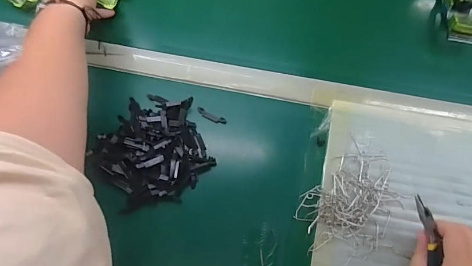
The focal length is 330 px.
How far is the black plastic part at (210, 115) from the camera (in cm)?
45.5
